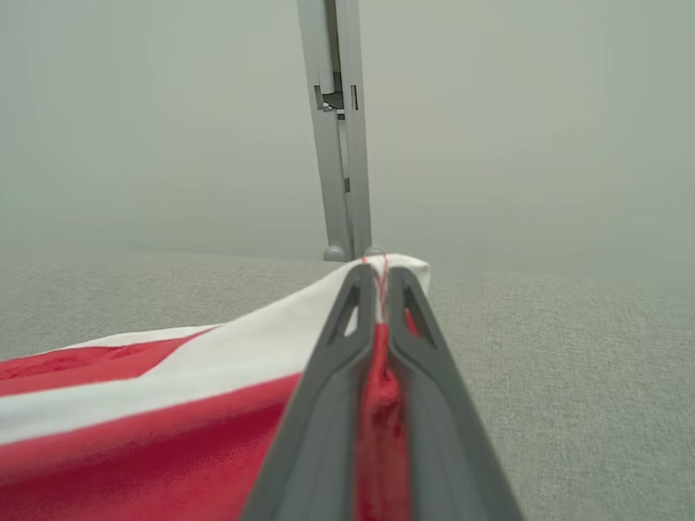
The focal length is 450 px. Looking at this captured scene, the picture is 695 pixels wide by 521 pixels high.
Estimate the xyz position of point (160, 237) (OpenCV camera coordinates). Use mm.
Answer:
(-345, -44, 851)

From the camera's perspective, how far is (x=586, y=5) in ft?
1.706

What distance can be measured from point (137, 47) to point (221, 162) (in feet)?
0.690

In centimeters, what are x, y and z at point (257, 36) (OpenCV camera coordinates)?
(-12.9, -32.3, 64.0)

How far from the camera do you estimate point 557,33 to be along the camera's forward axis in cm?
54.2

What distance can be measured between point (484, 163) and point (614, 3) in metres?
0.245

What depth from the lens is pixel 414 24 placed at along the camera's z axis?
58.1 cm

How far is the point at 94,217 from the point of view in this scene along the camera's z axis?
86.7 cm

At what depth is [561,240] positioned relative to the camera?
662 mm

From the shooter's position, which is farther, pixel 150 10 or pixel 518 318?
pixel 150 10

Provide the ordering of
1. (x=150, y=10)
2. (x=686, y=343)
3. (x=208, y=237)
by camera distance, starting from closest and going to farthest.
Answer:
(x=686, y=343)
(x=150, y=10)
(x=208, y=237)

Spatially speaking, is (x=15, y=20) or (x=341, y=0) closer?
(x=341, y=0)

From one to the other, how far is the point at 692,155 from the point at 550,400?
1.626 feet

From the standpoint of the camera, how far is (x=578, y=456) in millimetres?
237

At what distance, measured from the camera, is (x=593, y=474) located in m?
0.227

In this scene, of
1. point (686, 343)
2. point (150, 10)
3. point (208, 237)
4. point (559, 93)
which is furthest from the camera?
point (208, 237)

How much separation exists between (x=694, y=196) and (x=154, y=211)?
0.853 metres

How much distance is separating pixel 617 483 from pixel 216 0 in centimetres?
70.8

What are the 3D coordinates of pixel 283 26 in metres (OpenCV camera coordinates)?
(-0.089, -0.330, 0.624)

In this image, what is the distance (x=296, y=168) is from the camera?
0.721m

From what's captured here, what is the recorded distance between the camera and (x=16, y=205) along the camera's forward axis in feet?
2.973

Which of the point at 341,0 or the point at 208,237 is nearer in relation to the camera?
the point at 341,0

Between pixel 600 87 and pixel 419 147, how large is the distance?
0.808 feet
